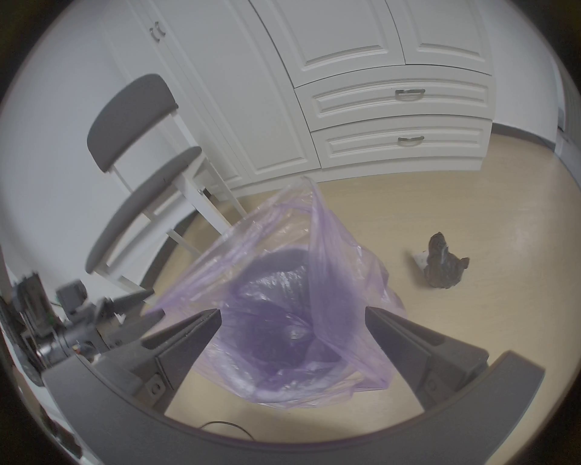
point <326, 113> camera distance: 49.3 cm
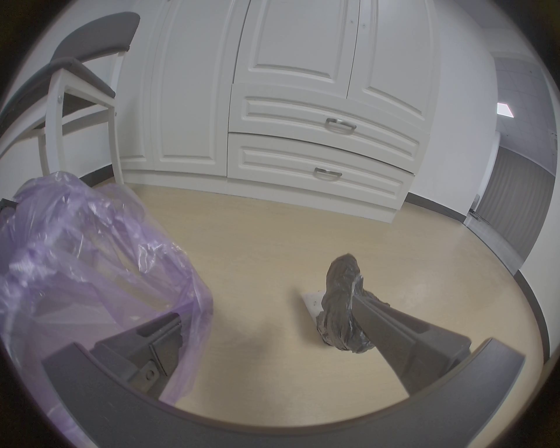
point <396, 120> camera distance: 40.8 cm
